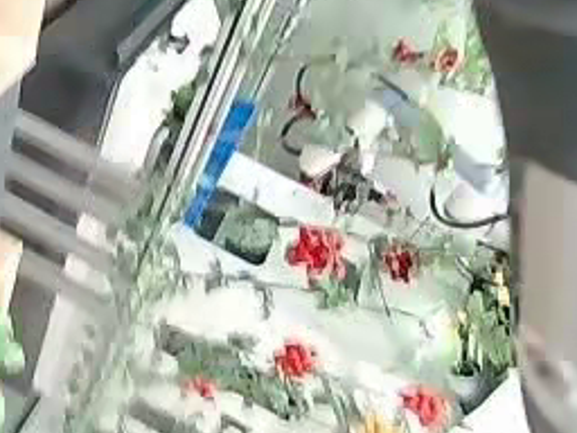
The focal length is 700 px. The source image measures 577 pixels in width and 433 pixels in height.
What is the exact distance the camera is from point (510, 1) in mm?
67

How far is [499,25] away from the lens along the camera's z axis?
74mm

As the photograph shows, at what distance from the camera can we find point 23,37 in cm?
54.1

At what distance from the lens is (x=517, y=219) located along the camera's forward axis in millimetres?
97
